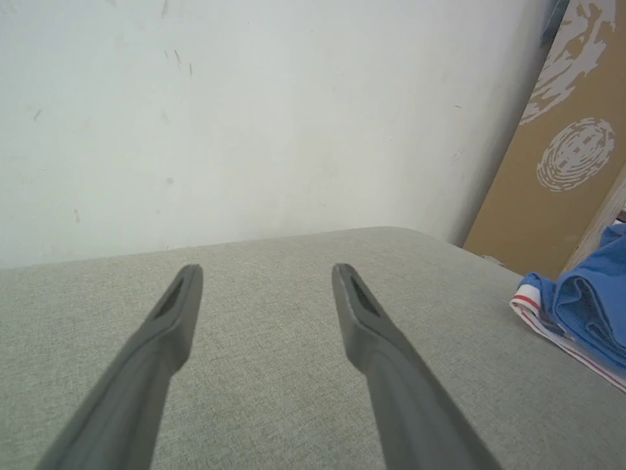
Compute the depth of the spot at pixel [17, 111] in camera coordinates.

Estimated at 314 mm.

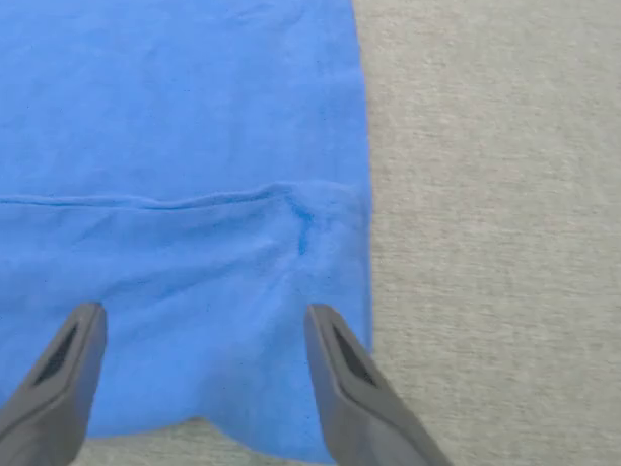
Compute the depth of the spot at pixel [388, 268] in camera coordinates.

Estimated at 189 mm.

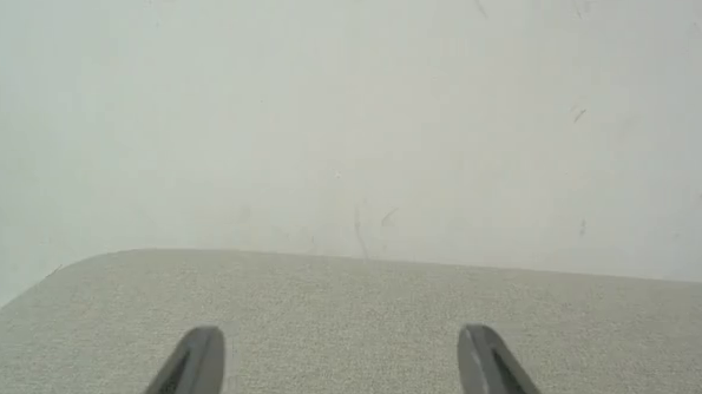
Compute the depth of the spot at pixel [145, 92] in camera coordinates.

Estimated at 701 mm.

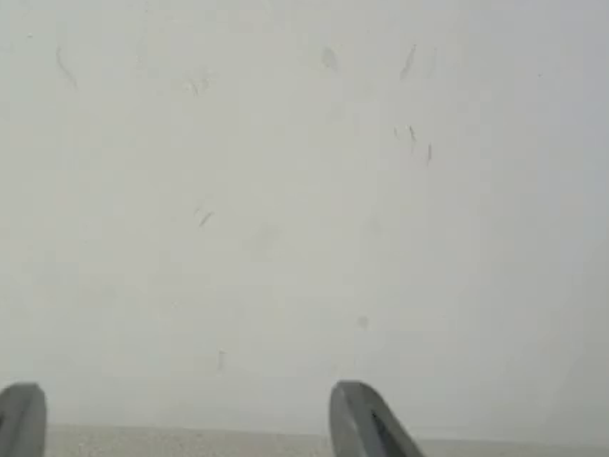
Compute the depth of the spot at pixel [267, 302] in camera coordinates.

Estimated at 618 mm.

